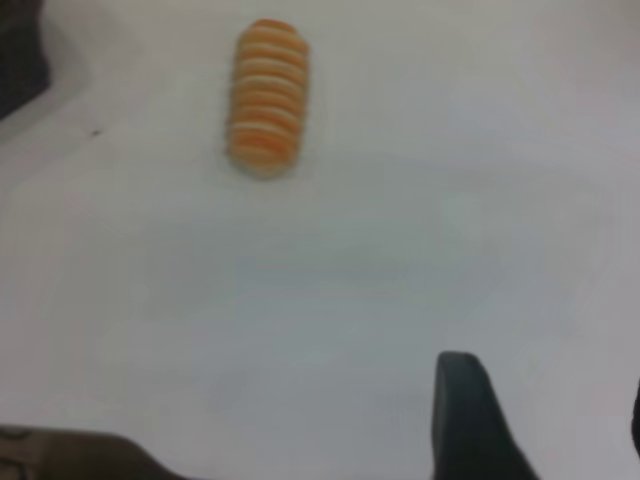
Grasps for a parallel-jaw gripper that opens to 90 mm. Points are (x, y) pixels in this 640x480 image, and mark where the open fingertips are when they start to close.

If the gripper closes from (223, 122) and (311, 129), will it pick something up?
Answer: Yes

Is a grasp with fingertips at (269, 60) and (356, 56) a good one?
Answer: No

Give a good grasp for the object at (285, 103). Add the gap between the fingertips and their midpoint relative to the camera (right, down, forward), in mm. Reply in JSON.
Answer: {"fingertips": [[220, 102], [320, 105]], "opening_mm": 85, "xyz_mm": [-38, -120, 516]}

